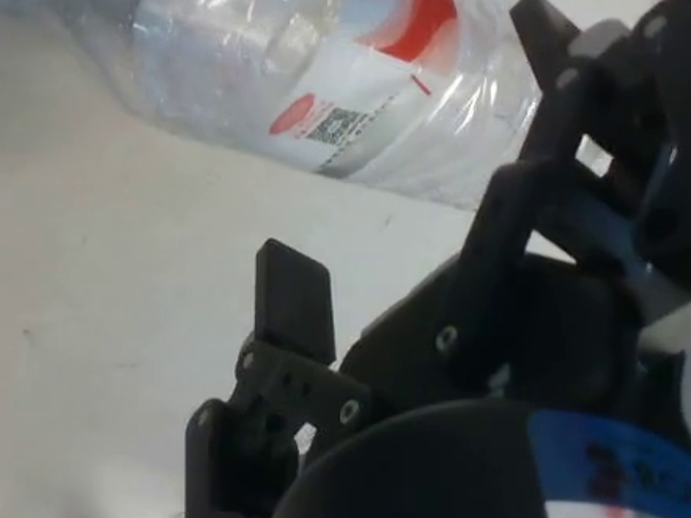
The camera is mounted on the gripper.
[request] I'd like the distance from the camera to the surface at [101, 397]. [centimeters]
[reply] roughly 45.3 cm
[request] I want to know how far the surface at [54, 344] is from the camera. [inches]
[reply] roughly 15.3 in
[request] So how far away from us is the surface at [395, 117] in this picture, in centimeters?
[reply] roughly 24.4 cm
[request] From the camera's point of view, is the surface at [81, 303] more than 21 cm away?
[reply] yes
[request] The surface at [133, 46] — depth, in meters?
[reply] roughly 0.203 m
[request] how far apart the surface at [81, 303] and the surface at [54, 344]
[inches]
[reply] roughly 1.2 in
